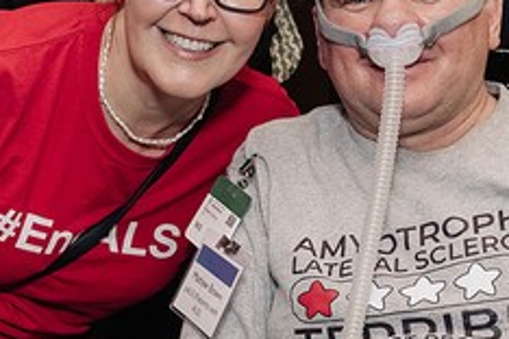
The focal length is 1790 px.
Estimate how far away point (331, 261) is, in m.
1.615
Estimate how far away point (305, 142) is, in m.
1.679
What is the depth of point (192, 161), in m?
1.742
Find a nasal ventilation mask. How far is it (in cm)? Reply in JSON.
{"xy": [355, 318], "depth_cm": 155.1}
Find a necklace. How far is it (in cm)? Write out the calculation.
Position in the image: (120, 122)
Opposite edges: (98, 57), (175, 142)
Span in the image = sqrt((175 - 98)^2 + (142 - 57)^2) = 115 px
Real span: about 10.9 cm
Depth = focal length * real span / span in the image = 1790 * 10.9 / 115 = 169.7 cm
